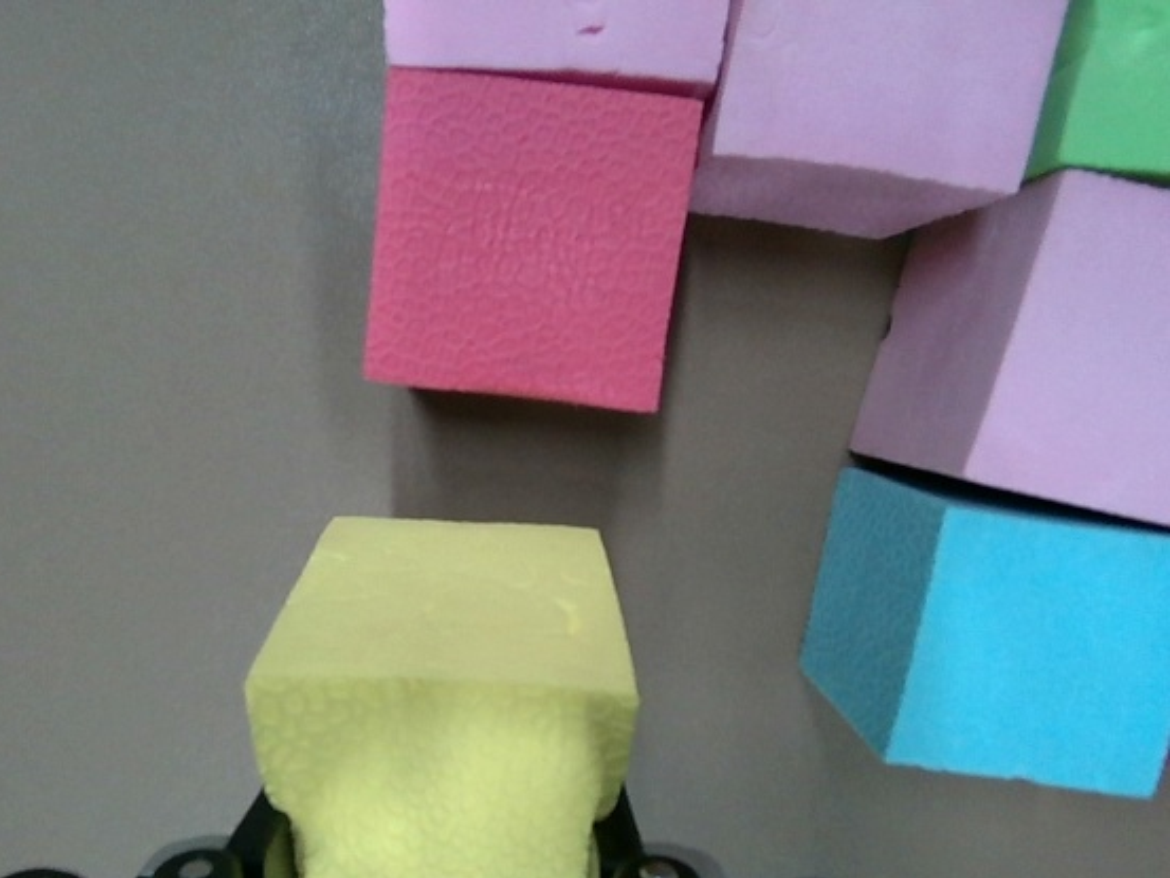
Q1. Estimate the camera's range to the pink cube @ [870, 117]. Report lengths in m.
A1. 0.153 m

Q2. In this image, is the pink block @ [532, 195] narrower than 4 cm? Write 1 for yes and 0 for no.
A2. 0

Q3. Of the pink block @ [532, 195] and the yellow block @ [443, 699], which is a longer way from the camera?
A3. the pink block

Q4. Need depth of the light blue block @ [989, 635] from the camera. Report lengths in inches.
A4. 6.8 in

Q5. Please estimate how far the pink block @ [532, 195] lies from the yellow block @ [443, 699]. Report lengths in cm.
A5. 9.5 cm

